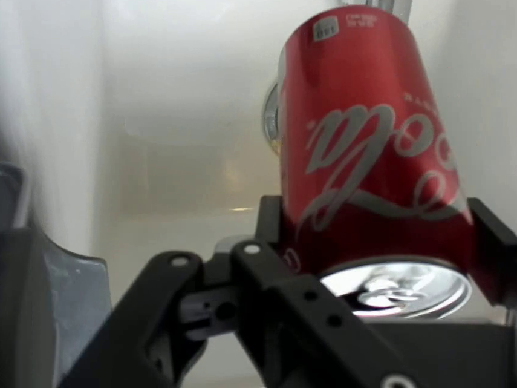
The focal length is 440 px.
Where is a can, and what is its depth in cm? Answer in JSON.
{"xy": [378, 225], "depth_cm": 13.2}
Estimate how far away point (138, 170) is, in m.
0.409
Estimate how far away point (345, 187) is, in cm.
13.8
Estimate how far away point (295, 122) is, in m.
0.159
